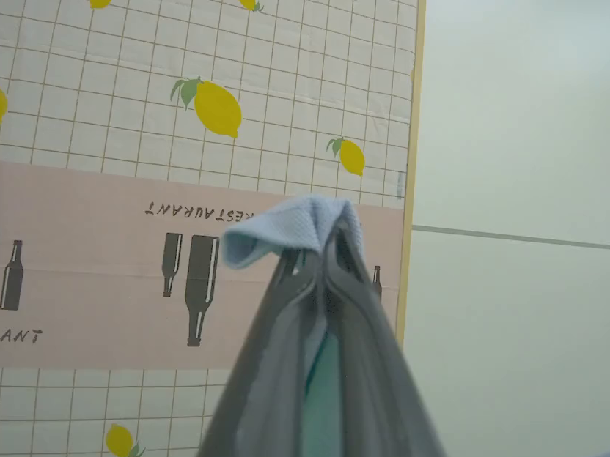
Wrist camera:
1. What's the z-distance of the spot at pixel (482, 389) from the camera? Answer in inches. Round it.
I'd say 39 inches.
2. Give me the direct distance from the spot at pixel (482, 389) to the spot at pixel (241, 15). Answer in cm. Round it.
Just about 109 centimeters.
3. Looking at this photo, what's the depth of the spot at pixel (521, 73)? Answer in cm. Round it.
Somewhere near 105 centimeters.
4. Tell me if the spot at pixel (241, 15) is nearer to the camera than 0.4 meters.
no
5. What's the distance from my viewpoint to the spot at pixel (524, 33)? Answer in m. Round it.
1.05 meters, roughly.
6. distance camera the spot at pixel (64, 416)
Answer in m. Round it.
0.54 meters, roughly.
